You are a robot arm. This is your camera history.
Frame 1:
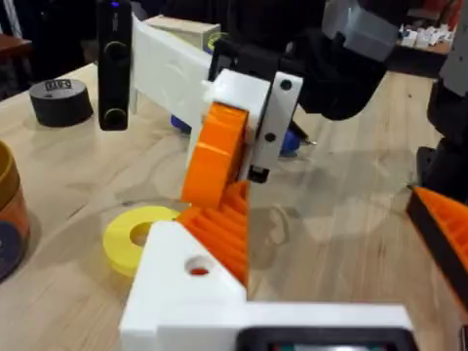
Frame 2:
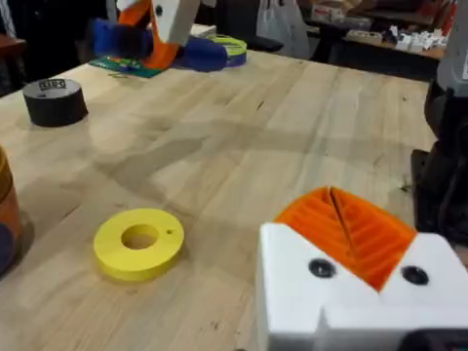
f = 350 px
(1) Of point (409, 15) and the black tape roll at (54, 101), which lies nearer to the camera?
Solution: The black tape roll at (54, 101)
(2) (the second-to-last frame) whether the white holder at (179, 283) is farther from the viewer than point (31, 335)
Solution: No
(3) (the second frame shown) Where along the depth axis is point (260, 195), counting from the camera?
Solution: About 0.461 m
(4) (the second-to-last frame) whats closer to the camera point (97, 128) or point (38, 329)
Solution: Point (38, 329)
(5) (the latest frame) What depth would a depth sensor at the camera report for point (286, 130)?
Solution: About 0.613 m
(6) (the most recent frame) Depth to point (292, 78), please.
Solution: About 0.825 m
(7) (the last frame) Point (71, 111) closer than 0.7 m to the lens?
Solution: Yes
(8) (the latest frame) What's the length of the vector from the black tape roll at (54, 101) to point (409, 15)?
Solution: About 1.723 m
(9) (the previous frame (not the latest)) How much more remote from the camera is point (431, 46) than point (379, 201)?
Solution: About 1.011 m
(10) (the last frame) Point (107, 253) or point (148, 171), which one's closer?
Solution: Point (107, 253)
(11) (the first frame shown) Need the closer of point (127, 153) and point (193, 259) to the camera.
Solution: Point (193, 259)
